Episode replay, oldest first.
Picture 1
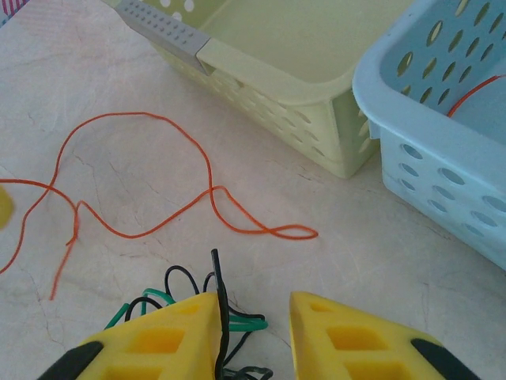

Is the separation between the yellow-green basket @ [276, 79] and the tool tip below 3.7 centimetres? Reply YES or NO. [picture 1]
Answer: NO
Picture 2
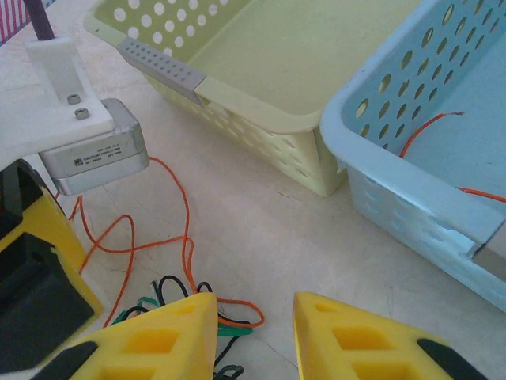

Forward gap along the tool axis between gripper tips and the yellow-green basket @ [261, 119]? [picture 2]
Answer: about 5.7 centimetres
